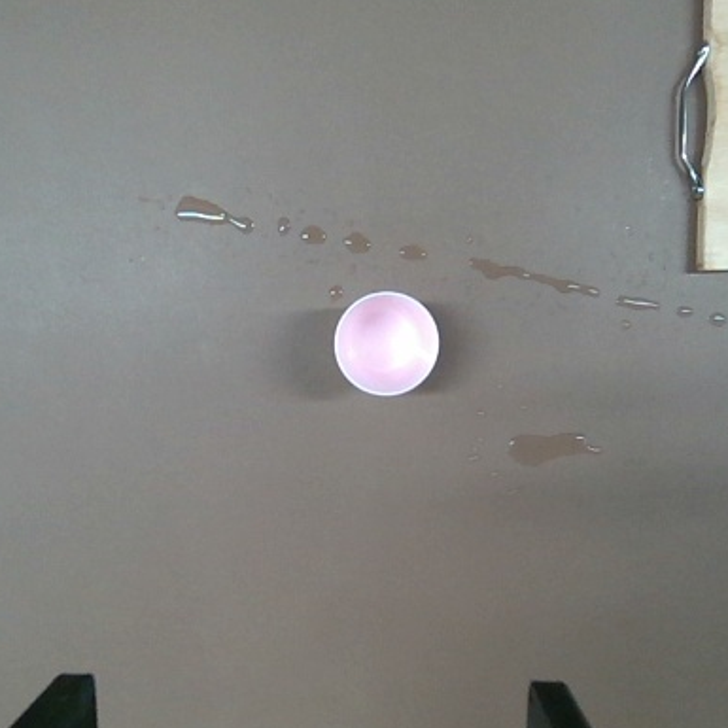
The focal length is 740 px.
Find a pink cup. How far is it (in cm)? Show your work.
Pixel: (384, 343)
Edge pixels: (335, 344), (437, 344)
Size in the image = 437 - 335 = 102 px
Actual size ≈ 8.0 cm
Depth = focal length × actual size / size in the image = 740 × 8.0 / 102 = 58.0 cm
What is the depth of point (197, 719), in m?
0.685
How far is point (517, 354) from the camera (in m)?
0.626
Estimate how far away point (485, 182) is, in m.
0.600
